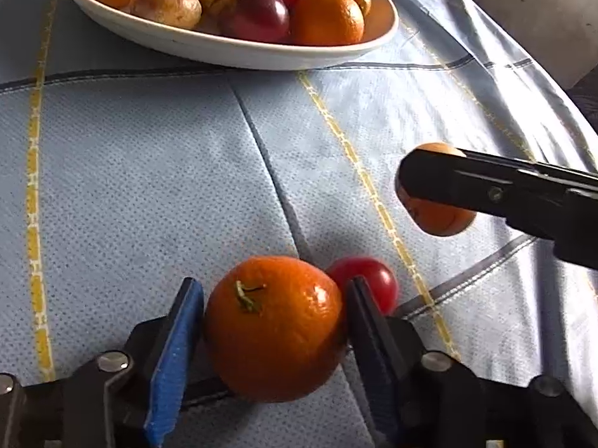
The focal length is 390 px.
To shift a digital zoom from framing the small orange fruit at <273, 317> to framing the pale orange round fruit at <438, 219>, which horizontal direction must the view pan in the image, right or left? right
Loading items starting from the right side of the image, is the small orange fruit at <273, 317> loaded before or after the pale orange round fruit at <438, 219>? after
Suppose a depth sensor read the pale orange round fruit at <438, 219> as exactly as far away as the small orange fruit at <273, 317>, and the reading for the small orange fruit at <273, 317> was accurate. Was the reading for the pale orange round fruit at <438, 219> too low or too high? too low
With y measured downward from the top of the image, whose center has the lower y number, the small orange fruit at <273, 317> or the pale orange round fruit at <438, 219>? the pale orange round fruit
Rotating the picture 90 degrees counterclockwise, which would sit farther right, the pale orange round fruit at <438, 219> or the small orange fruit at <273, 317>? the small orange fruit
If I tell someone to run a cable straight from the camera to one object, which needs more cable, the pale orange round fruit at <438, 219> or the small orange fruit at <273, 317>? the pale orange round fruit
